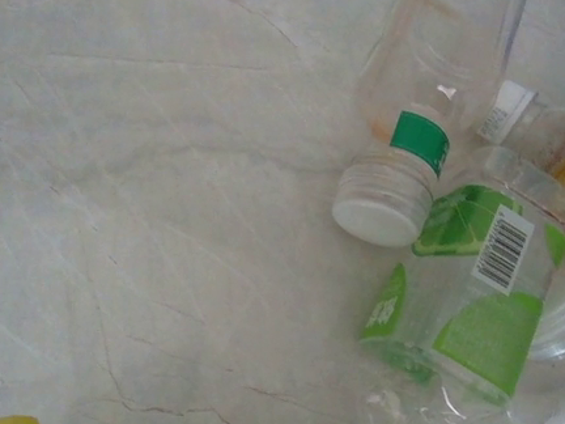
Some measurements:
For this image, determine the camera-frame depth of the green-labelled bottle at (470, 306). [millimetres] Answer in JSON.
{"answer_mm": 186}

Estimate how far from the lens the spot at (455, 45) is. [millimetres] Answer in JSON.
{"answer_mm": 229}

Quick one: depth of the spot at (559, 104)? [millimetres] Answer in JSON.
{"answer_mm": 303}

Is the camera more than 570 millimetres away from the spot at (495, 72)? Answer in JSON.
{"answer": false}

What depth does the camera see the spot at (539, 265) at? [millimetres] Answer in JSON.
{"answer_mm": 198}

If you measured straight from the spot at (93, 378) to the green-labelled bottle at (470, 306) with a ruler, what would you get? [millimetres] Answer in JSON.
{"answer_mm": 149}

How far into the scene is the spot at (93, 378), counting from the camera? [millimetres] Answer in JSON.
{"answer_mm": 203}

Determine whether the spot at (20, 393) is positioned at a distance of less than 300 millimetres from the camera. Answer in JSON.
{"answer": true}

